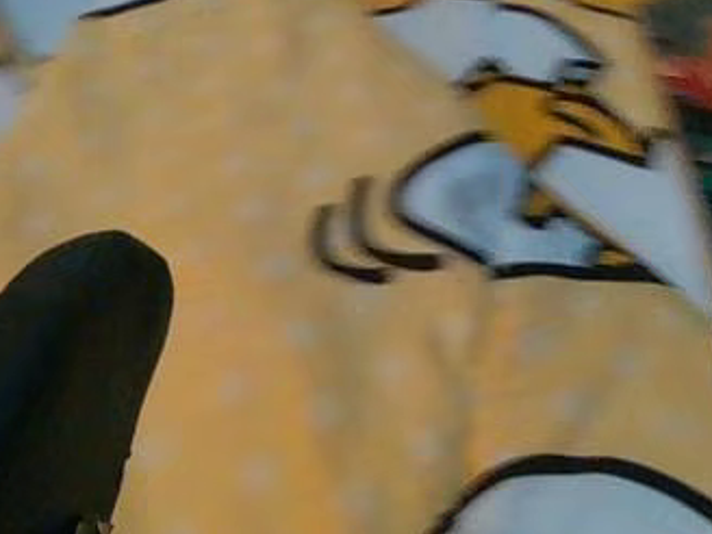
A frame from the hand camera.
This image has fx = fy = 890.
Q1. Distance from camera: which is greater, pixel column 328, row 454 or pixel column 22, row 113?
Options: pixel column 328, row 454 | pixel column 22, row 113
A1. pixel column 22, row 113

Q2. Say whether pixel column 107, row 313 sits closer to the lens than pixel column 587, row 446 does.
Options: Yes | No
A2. Yes

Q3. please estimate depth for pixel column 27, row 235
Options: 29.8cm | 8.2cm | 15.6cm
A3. 29.8cm

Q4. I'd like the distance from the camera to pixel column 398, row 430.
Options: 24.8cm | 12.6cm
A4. 24.8cm

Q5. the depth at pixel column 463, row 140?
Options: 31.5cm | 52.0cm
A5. 31.5cm

